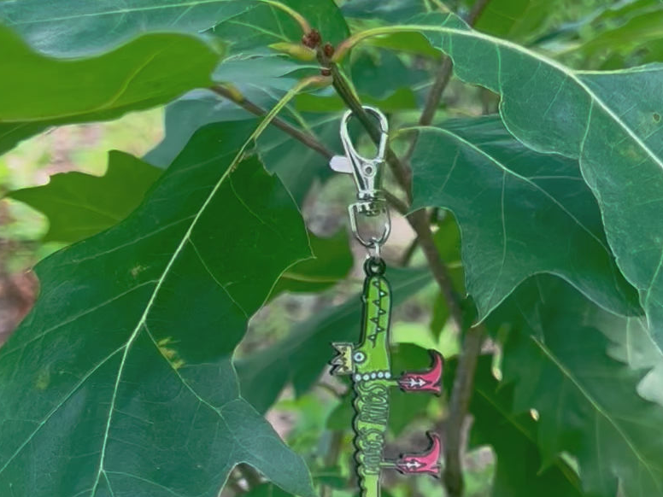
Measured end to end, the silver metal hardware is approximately 0.04 m.
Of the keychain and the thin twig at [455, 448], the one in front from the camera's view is the keychain.
